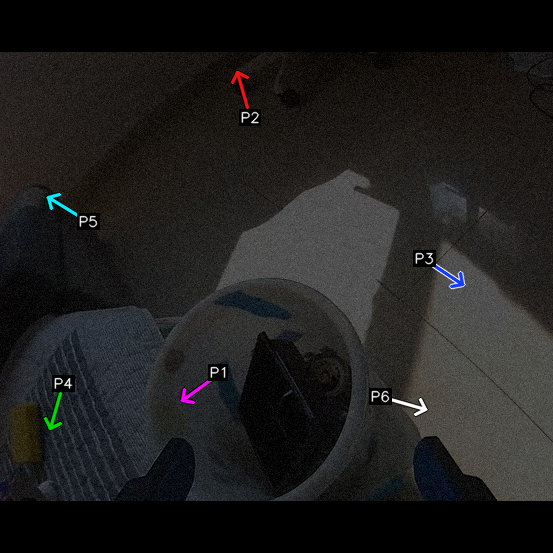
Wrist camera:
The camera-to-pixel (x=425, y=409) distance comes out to 0.458 m.
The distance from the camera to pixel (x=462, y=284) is 0.529 m.
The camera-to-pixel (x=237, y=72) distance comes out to 1.205 m.
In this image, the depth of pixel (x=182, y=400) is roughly 0.311 m.
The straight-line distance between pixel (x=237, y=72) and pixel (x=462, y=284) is 1.142 m.
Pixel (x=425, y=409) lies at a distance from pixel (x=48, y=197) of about 1.068 m.
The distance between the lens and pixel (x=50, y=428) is 0.405 m.
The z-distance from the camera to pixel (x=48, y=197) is 0.874 m.
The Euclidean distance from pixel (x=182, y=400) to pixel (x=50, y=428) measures 0.275 m.
